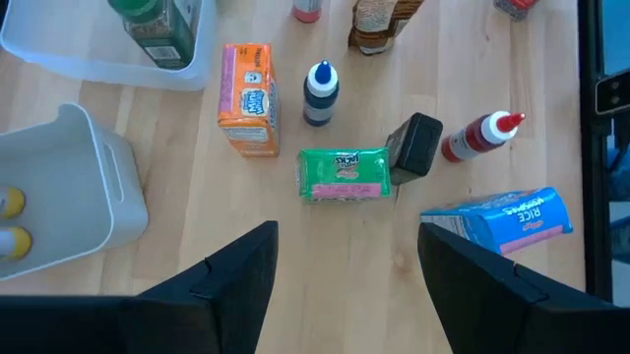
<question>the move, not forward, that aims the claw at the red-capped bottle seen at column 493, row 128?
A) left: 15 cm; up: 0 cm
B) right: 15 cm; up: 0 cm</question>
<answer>B</answer>
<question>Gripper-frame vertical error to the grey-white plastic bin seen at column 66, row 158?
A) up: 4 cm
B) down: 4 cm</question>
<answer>B</answer>
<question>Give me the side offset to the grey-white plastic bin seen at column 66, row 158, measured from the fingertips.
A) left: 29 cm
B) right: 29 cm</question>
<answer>A</answer>
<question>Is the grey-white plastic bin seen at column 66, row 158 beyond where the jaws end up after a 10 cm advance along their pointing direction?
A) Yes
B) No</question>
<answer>A</answer>
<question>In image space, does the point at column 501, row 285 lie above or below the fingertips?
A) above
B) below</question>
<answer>B</answer>
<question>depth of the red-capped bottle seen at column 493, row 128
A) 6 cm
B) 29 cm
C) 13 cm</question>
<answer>B</answer>
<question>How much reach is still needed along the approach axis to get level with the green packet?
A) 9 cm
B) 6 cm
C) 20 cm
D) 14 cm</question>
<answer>D</answer>
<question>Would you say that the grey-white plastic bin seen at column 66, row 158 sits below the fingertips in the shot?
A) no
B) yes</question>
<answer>A</answer>
